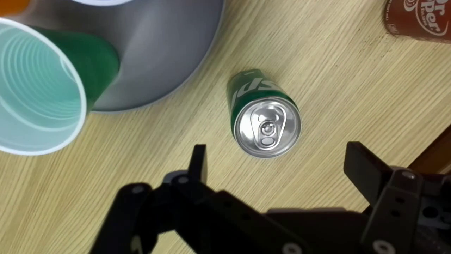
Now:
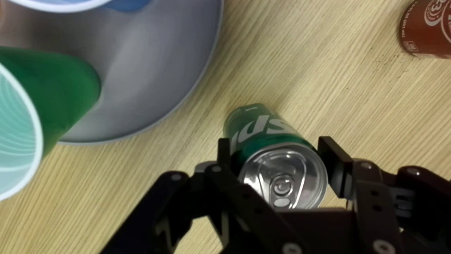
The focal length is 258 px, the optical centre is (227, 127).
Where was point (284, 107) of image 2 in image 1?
[280, 81]
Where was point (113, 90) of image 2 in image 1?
[131, 66]
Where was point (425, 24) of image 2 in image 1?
[404, 10]
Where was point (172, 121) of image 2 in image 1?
[181, 94]
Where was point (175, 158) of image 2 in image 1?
[184, 127]
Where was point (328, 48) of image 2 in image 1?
[320, 29]
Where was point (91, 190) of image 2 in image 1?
[112, 153]
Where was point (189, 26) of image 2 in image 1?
[196, 9]
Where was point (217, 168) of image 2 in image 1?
on the gripper
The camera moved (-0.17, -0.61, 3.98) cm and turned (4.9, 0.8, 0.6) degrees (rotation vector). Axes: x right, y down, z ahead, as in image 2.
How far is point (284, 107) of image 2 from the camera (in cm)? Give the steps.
Match in image 1: (280, 81)
Lens distortion: small
Corrected for the turn = (280, 81) rotated by (-4.9, -0.8, -0.6) degrees = (275, 103)
Shift in x = 275 - 284 = -9 px, too small to triangulate
Depth by eye ≈ 26.5 cm
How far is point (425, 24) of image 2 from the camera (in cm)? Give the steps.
Match in image 1: (404, 10)
Lens distortion: small
Corrected for the turn = (404, 10) rotated by (-4.9, -0.8, -0.6) degrees = (392, 35)
Shift in x = 392 - 425 = -33 px
Pixels from centre = 392 - 227 = 165 px
Depth = (focal length * move right - pixels from centre * move ahead) / shift = (258 * (-0.17) - 165 * 3.98) / (-33) = (-43.86 - 656.7) / (-33) = -700.56 / (-33) = 21.2 cm
